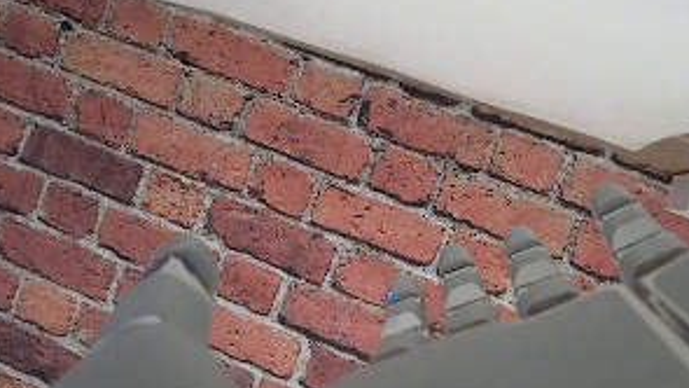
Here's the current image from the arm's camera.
The z-distance from the camera to pixel (260, 12) is 53.4 cm.
Along the camera's viewing axis, pixel (244, 185) is 74.7 cm out.
Pixel (372, 146) lies at roughly 71.6 cm from the camera.
Pixel (372, 146) and pixel (311, 92) are 11.0 cm apart.
The estimated distance from pixel (568, 157) to pixel (260, 12) is 42.4 cm.
The distance of pixel (244, 185) from pixel (381, 237) is about 20.6 cm.
From the viewpoint of this photo, pixel (568, 157) is 66.9 cm away.
